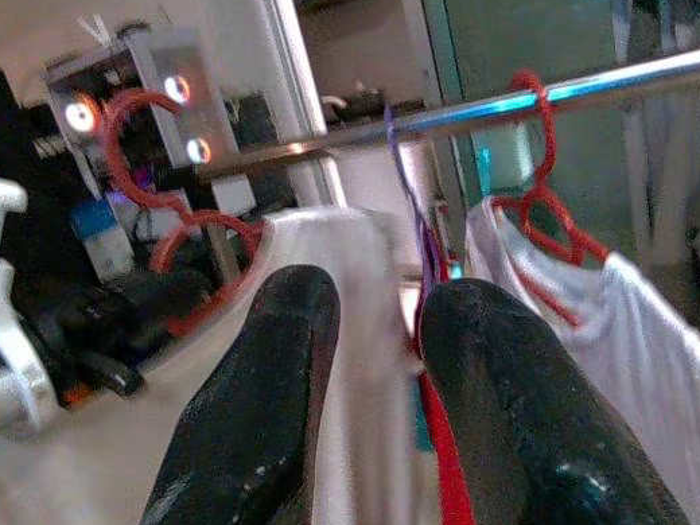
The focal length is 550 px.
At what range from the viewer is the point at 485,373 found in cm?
7.3

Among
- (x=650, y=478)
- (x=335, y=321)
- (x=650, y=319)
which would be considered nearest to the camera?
(x=650, y=478)

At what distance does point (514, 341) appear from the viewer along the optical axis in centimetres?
7.4

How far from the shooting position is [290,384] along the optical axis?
0.066 metres

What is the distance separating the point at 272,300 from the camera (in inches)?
3.38

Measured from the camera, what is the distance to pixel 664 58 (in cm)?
31.3

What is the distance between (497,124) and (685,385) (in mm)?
197

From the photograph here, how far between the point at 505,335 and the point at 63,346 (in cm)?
22.5

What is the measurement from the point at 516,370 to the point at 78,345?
0.232m

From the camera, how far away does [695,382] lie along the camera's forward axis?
0.972ft

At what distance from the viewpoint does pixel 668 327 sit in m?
0.308

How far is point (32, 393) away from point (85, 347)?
0.030m

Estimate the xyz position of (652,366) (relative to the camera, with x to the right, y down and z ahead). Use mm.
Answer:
(173, 60, 317)

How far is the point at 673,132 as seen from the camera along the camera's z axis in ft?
3.479

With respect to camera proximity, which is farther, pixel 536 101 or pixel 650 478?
pixel 536 101

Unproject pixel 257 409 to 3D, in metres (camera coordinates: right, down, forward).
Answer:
(-0.011, 0.017, 0.063)

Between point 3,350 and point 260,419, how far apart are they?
8.20 inches

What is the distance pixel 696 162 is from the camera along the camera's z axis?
104.4cm

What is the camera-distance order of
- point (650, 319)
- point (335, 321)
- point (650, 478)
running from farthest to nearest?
point (650, 319), point (335, 321), point (650, 478)

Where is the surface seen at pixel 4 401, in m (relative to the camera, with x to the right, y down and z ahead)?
(-0.143, 0.058, 0.224)

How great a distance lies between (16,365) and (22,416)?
0.027m

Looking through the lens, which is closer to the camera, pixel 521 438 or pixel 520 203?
pixel 521 438

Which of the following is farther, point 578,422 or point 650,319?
point 650,319
